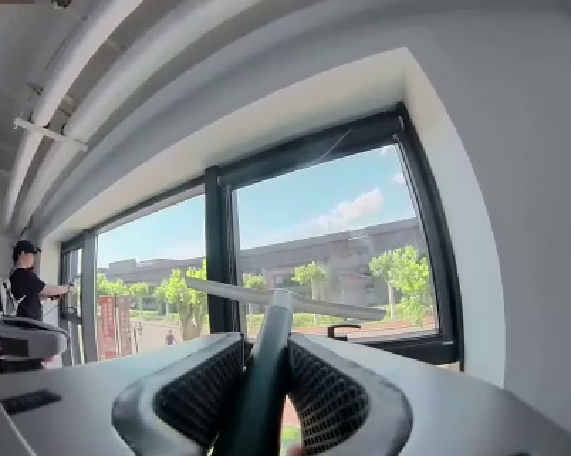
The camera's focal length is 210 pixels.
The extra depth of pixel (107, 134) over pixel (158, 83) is 18.6 centimetres.
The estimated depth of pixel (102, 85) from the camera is 62.3 centimetres.
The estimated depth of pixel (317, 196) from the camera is 90.9 centimetres.
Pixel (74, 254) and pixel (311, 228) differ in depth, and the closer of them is pixel (311, 228).
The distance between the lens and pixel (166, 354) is 7.0 centimetres.
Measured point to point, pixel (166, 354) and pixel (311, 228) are 84.7 centimetres apart.
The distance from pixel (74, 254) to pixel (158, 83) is 233.4 centimetres.
